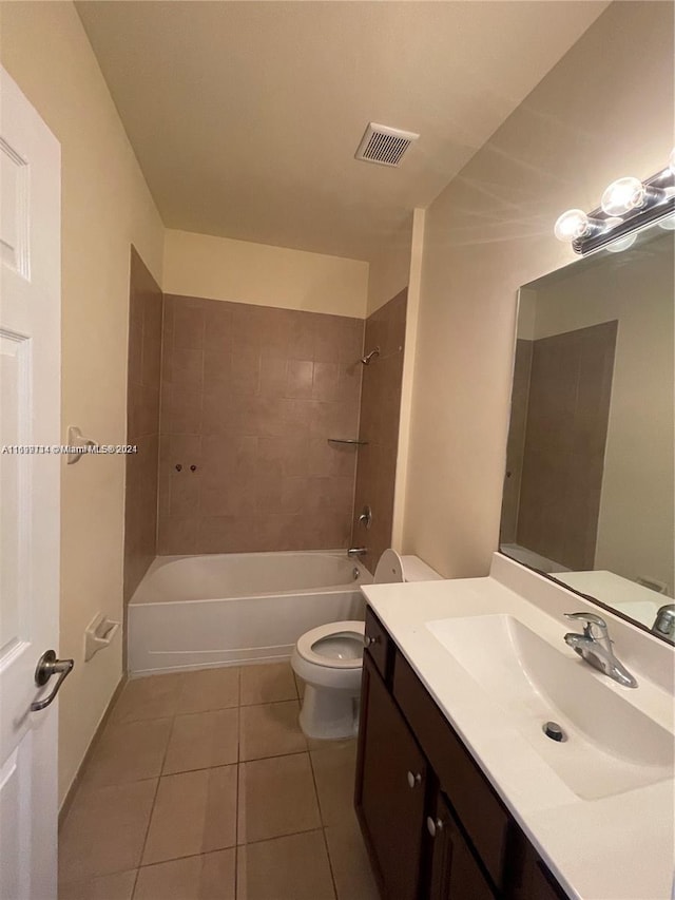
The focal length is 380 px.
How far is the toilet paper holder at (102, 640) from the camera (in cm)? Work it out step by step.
Edges: (111, 619), (85, 662)
Actual span ≈ 20.5 cm
Span in the image = √((111 − 85)² + (662 − 619)²) = 50 px
Distance = focal length × actual span / span in the image = 380 × 20.5 / 50 = 155.8 cm
